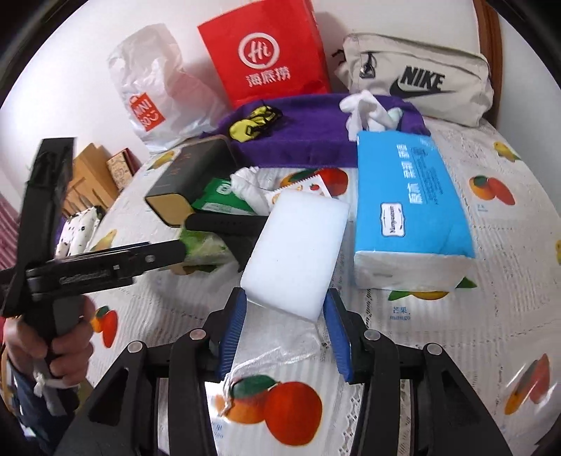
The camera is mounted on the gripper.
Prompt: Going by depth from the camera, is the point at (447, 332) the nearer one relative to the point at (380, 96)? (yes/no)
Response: yes

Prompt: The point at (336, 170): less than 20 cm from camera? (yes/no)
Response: no

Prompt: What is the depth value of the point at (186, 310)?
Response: About 18.8 cm.

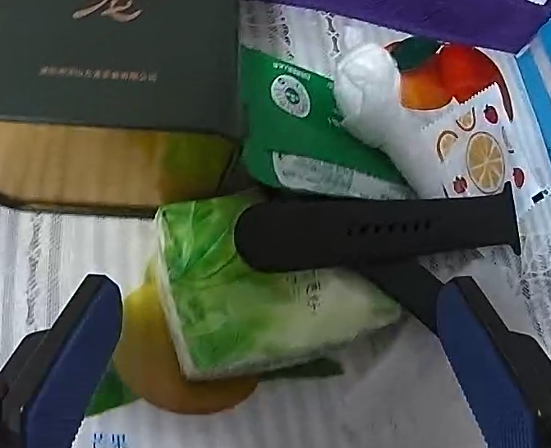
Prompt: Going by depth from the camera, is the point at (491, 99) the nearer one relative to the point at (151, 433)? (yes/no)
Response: no

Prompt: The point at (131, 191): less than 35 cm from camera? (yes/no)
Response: yes

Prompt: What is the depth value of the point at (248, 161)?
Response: About 14.8 cm.

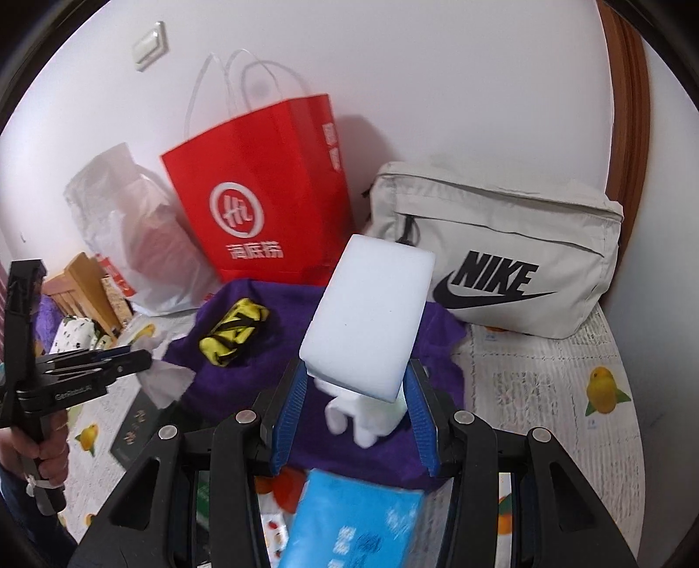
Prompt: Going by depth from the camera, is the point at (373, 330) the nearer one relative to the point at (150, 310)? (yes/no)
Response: yes

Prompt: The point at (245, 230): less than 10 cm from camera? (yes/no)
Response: no

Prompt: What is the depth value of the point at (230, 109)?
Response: About 32.5 cm.

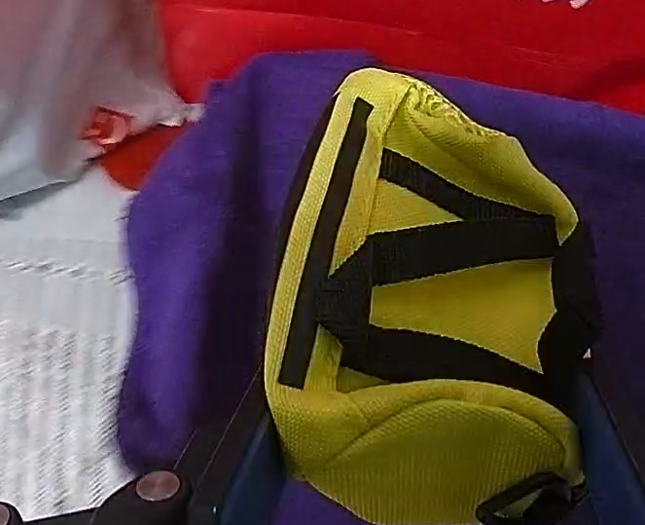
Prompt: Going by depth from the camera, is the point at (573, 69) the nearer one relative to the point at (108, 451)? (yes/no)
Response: no

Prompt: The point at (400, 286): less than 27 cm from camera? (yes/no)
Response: yes

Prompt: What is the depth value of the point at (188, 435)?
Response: About 15.3 cm.

